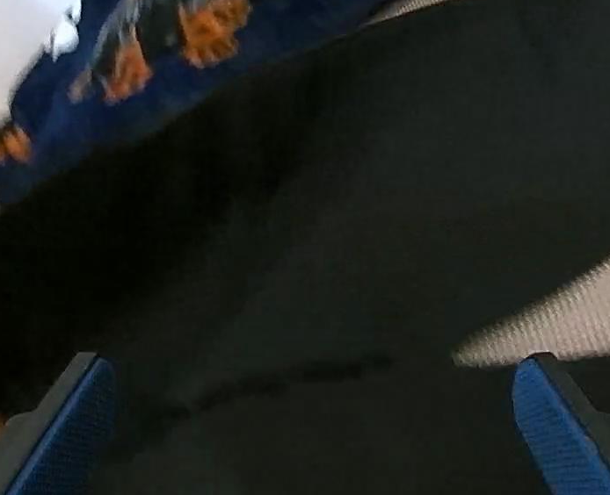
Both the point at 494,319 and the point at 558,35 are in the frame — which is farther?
the point at 558,35

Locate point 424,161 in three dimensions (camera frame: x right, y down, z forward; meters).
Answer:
(0.062, -0.044, 0.273)

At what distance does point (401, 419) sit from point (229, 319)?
4.62 inches

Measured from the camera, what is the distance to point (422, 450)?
0.632ft

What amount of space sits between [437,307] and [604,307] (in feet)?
0.236

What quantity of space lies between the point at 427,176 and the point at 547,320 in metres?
0.102

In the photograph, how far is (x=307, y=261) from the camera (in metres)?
0.281

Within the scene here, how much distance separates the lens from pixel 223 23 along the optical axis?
424 millimetres

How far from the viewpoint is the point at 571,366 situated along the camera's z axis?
0.177m

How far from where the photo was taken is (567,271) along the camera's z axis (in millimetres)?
200

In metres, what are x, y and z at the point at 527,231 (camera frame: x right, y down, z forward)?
(0.096, -0.006, 0.221)

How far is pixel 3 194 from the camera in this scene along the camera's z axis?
2.013 feet

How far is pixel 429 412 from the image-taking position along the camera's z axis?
0.201 m

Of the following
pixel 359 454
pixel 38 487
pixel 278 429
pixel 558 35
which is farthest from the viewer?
pixel 558 35

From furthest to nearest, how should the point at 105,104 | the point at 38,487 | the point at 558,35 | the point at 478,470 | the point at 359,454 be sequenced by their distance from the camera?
the point at 105,104
the point at 558,35
the point at 359,454
the point at 478,470
the point at 38,487

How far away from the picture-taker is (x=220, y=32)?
43.1 centimetres

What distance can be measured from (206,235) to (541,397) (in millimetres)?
246

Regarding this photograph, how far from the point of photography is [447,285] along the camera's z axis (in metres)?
0.230

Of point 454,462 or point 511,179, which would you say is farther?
point 511,179

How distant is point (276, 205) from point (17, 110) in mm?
496

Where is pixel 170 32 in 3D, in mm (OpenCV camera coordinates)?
(-122, -191, 448)

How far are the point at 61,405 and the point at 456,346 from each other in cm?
16.0

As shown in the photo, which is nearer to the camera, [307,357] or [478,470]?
[478,470]
